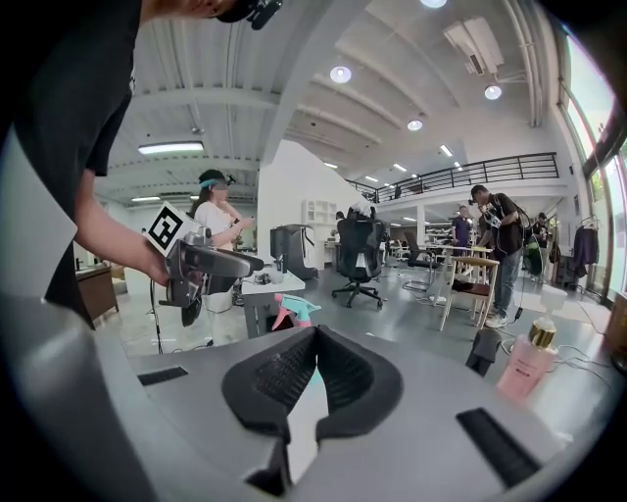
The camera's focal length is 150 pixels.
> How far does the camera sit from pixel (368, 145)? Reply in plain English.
Approximately 6.37 m.
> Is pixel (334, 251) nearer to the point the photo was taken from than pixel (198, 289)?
No
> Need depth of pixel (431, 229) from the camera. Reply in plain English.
Close to 4.97 m.
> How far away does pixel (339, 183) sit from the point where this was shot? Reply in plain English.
Around 4.35 m.
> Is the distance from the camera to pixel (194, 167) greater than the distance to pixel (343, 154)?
No
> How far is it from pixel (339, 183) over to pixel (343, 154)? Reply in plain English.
Close to 4.05 m.
